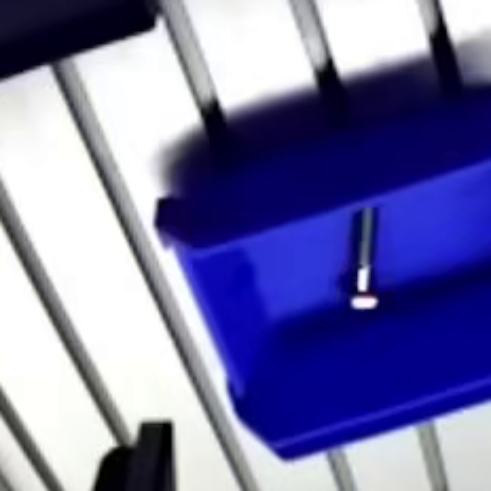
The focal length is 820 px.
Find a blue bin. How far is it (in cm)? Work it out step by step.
Location: (483, 371)
Endpoints: (362, 129), (448, 412)
Size in pixels = √((448 − 362)² + (412 − 129)²) = 296 px
Physical size ≈ 11.9 cm
Depth = focal length × physical size / size in pixels = 820 × 11.9 / 296 = 33.0 cm
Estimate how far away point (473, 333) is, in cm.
34.2
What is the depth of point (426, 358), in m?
0.340
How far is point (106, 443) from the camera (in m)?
0.418
